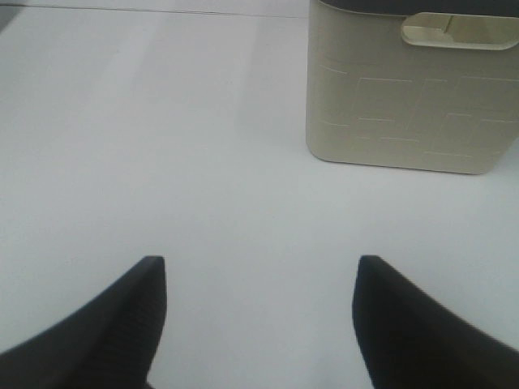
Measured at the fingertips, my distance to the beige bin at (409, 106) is 12.8 inches.
